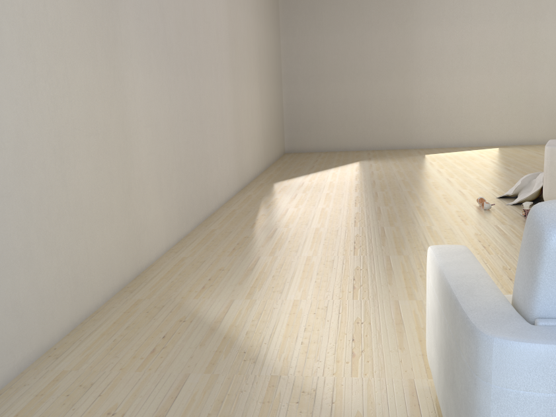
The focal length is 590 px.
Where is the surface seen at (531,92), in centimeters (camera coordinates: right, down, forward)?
(466, -213, 1089)

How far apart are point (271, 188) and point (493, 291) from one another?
579cm

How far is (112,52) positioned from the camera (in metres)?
3.50

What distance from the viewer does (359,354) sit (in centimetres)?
251

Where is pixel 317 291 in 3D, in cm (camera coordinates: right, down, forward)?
(23, 47, 336)

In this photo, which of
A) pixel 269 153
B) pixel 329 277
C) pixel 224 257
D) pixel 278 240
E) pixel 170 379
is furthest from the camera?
pixel 269 153

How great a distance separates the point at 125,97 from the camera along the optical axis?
3.68 metres

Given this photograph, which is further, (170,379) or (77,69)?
(77,69)

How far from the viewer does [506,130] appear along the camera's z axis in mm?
11079

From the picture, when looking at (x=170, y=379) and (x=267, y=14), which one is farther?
(x=267, y=14)

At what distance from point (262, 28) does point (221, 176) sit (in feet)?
12.5

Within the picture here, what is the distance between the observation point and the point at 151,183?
4.09 metres

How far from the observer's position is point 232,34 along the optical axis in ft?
22.7

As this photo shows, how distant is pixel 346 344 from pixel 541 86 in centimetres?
981

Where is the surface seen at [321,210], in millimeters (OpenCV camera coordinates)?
(424, 20, 5711)

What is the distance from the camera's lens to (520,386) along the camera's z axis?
1255 mm

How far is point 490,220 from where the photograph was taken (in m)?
4.96

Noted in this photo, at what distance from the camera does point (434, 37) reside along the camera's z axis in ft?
35.9

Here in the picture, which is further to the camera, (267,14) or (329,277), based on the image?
(267,14)

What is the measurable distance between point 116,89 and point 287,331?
182cm

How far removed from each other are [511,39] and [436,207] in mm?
6575

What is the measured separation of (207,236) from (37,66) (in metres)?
2.40

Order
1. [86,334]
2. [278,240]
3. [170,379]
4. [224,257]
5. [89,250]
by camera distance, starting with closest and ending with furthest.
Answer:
[170,379], [86,334], [89,250], [224,257], [278,240]
